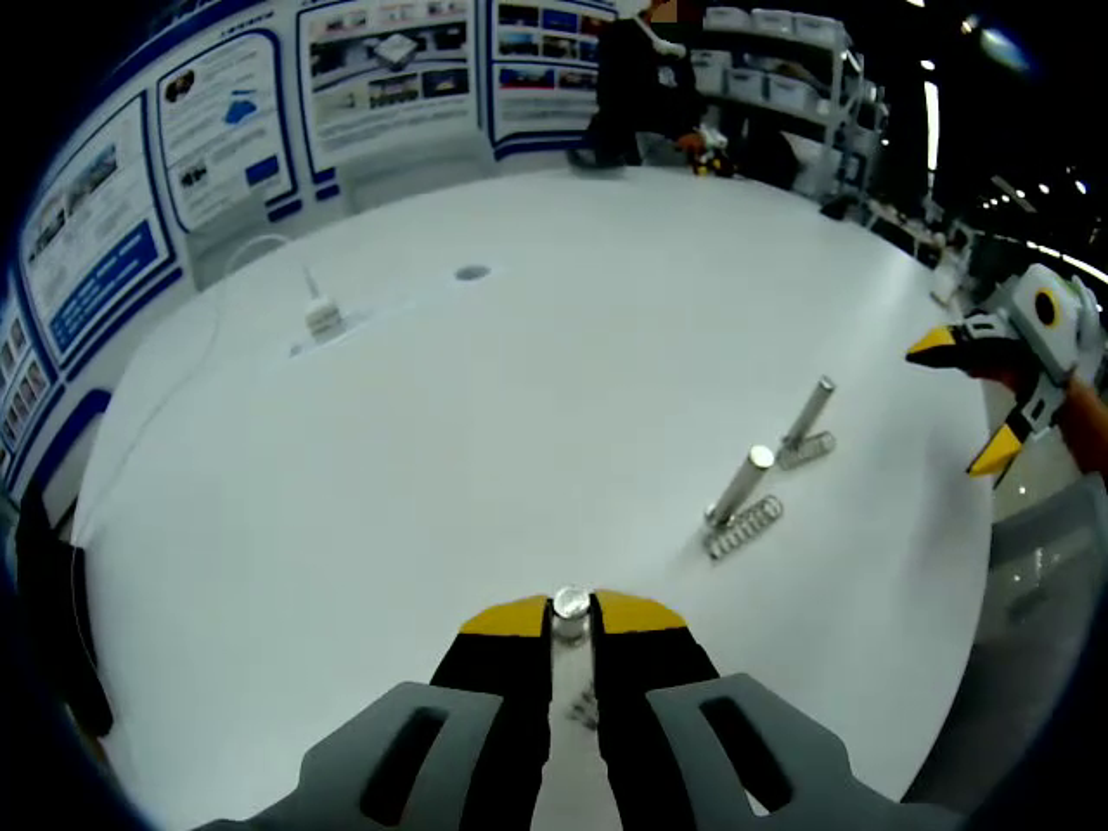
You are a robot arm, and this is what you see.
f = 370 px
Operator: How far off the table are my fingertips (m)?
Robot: 0.048
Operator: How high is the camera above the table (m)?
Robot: 0.173
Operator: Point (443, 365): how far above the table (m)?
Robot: 0.000
